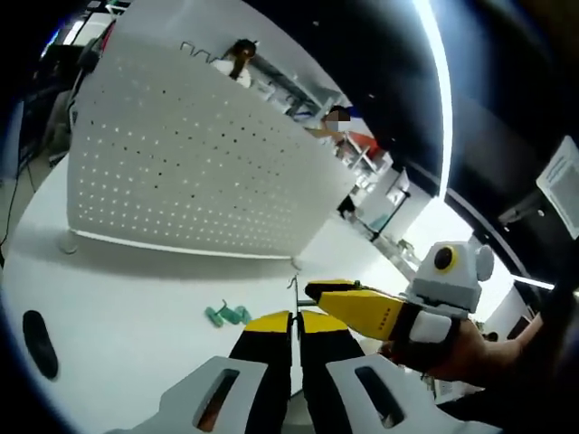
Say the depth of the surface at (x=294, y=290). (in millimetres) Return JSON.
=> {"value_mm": 548}
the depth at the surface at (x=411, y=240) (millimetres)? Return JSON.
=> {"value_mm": 4532}
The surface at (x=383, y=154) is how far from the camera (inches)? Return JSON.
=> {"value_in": 175.6}
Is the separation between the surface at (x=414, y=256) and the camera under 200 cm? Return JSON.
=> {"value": false}
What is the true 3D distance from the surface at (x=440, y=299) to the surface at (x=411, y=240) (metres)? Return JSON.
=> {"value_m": 5.420}
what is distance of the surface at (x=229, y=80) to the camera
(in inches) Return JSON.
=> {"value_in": 8.9}
